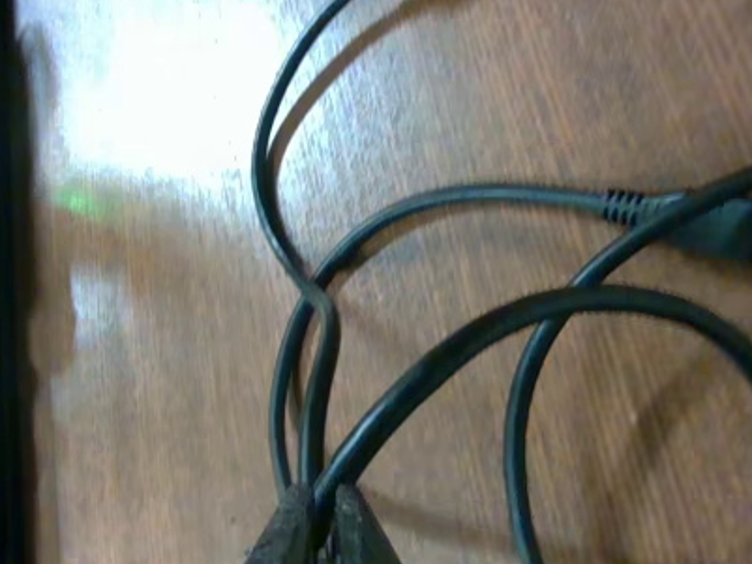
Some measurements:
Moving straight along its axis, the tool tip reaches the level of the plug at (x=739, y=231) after 66mm.
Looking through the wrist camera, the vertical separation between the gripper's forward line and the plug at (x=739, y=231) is 25mm up.
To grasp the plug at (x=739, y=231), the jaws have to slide right.
